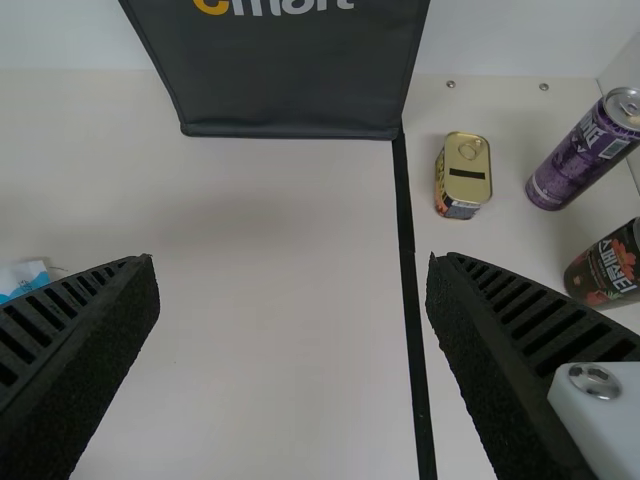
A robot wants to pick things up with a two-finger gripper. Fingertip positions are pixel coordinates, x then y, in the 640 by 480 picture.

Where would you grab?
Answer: [[424, 157], [492, 166]]

